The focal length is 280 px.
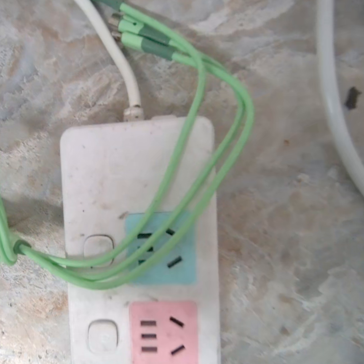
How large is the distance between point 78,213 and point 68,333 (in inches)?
3.01

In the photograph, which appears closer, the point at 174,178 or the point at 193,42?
the point at 174,178

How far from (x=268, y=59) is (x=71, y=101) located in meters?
0.12

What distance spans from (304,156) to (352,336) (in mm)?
101

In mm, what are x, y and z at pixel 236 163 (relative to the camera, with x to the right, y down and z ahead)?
(29, -8, 186)

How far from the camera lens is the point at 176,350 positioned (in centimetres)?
14.2

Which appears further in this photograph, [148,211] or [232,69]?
[232,69]

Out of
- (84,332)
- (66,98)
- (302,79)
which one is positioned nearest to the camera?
(84,332)

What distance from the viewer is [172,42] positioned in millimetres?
181

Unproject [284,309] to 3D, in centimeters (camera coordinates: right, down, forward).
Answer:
(5.8, 7.2, 18.0)

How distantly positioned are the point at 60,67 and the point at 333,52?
0.507 feet

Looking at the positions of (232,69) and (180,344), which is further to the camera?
(232,69)

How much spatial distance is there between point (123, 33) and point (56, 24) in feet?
0.14

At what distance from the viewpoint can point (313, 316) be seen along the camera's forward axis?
182 mm

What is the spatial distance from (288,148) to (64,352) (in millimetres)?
178

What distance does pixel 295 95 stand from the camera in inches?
7.62

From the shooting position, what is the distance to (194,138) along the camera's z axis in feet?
0.51

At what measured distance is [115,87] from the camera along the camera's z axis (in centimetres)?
18.0

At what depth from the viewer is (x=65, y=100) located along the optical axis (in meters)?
0.17

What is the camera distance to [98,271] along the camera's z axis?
141 mm

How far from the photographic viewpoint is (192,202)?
0.15 meters

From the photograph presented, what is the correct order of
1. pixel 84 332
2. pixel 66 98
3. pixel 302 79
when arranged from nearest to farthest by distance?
pixel 84 332 < pixel 66 98 < pixel 302 79

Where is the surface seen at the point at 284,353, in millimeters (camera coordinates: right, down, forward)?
(59, 96, 178)
